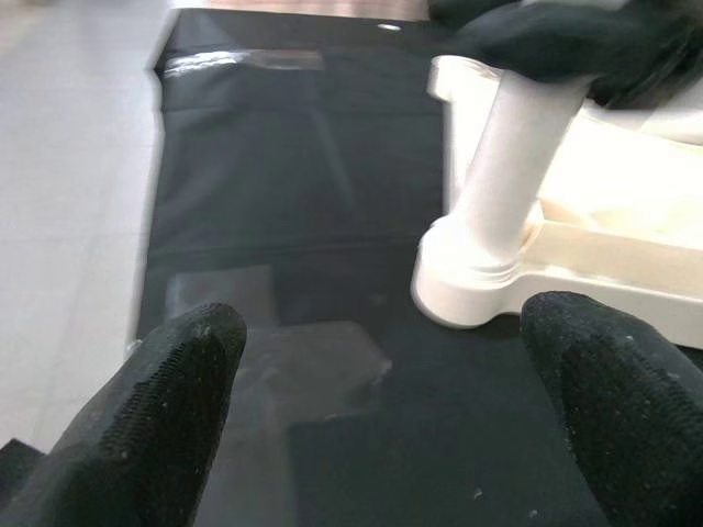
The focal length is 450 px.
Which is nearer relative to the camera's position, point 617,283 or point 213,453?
point 213,453

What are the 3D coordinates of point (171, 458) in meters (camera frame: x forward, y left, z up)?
(0.066, 0.028, -0.029)

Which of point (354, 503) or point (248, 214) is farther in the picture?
point (248, 214)

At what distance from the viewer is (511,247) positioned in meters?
0.24

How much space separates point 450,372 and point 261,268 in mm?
136

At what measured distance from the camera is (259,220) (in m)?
0.33

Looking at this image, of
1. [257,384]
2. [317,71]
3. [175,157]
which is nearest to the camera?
[257,384]

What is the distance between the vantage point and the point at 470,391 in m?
0.24

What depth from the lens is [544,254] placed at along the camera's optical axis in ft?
0.87

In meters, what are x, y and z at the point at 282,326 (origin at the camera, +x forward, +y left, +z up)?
(0.262, 0.045, -0.038)

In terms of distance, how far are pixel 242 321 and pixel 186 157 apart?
0.32m

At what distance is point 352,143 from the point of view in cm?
42.3

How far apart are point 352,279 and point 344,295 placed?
16 mm

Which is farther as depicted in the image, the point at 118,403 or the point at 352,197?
the point at 352,197

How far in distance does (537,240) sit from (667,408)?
0.21m

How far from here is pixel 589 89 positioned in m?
0.19

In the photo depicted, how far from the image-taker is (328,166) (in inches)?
15.36

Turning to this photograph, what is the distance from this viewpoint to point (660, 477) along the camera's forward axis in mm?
63

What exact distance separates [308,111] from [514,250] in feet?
0.96

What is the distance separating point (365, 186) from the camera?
0.37m

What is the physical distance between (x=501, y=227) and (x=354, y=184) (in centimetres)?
16.7

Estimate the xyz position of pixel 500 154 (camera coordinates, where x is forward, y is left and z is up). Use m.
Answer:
(0.212, -0.067, 0.051)

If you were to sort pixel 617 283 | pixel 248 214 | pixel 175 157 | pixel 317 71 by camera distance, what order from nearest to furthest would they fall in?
pixel 617 283 → pixel 248 214 → pixel 175 157 → pixel 317 71
